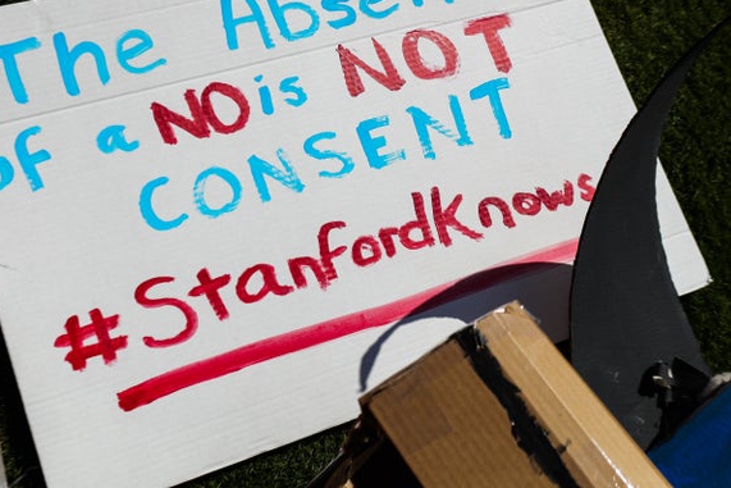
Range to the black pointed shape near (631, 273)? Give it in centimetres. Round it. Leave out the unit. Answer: 111
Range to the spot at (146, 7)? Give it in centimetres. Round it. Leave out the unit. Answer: 118
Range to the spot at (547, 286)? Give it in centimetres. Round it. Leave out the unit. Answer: 119
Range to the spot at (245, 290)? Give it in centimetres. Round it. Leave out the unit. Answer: 113
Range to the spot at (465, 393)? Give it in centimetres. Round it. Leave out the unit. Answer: 82
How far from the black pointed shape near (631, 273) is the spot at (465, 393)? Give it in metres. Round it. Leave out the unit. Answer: 0.37
